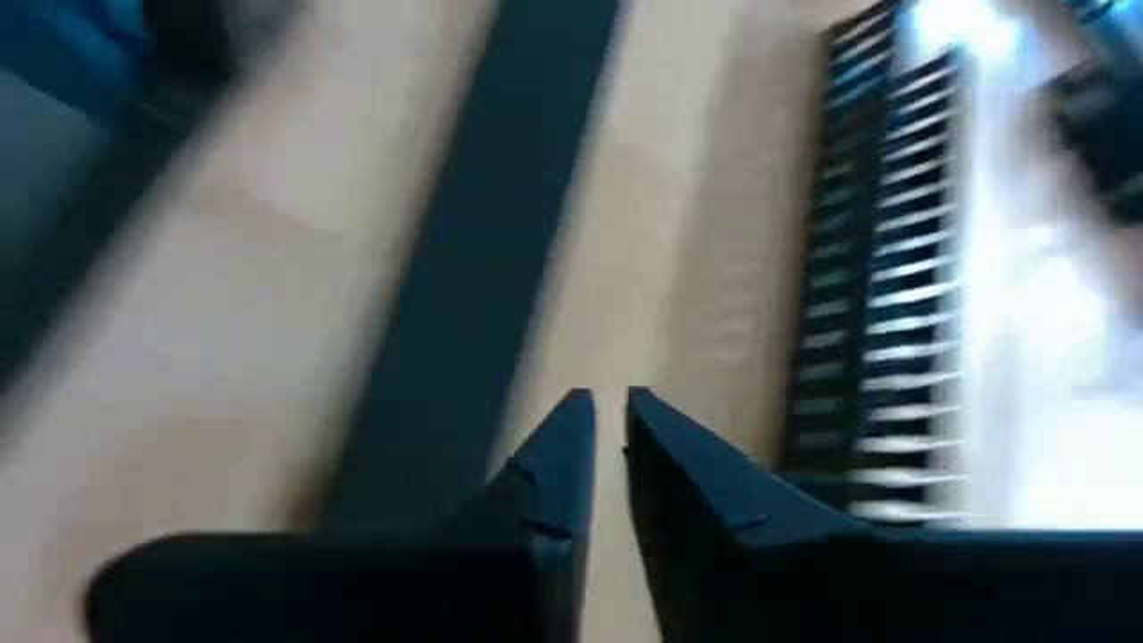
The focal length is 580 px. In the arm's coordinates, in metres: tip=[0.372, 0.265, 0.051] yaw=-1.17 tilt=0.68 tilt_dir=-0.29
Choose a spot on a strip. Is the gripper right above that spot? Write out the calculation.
Strip: pixel (483, 233)
Going straight down, the gripper lands at: (488, 416)
Gap right in the picture ≈ -0.002 m
Gap up in the picture ≈ 0.059 m
Picture right, in the arm's axes = (cos(yaw), sin(yaw)) = (cos(-1.17), sin(-1.17)) = (0.390, -0.921)
Picture up, in the arm's axes = (-sin(yaw), cos(yaw)) = (0.921, 0.390)
Move = gap right × picture right + gap up × picture up = -0.002 × (0.390, -0.921) + 0.059 × (0.921, 0.390) = (0.054, 0.025) m
Goal = tip + move = (0.372, 0.265) + (0.054, 0.025) = (0.426, 0.290) m
Distance to move = √(0.054² + 0.025²) = 0.060 m
Lined up (within 0.02 m)? 0.060 ≥ 0.02, so no
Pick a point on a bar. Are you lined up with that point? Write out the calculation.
Bar: pixel (893, 268)
Going straight down, the gripper lands at: (488, 416)
Gap right in the picture ≈ 0.170 m
Gap up in the picture ≈ 0.060 m
Picture right, in the arm's axes = (cos(yaw), sin(yaw)) = (cos(-1.17), sin(-1.17)) = (0.390, -0.921)
Picture up, in the arm's axes = (-sin(yaw), cos(yaw)) = (0.921, 0.390)
Move = gap right × picture right + gap up × picture up = 0.170 × (0.390, -0.921) + 0.060 × (0.921, 0.390) = (0.122, -0.133) m
Goal = tip + move = (0.372, 0.265) + (0.122, -0.133) = (0.494, 0.132) m
Distance to move = √(0.122² + (-0.133)²) = 0.180 m
Lined up (within 0.02 m)? 0.180 ≥ 0.02, so no
